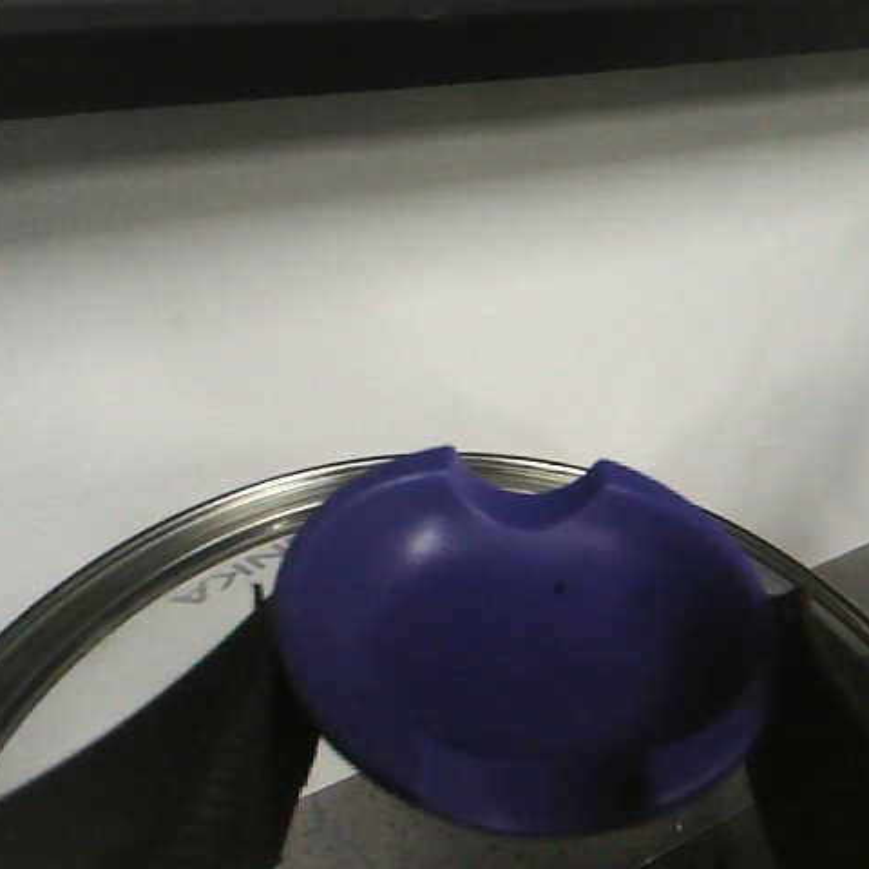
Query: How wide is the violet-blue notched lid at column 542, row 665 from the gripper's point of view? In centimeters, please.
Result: 5.6 centimeters
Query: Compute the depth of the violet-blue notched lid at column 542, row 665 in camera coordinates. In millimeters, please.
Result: 112 millimeters
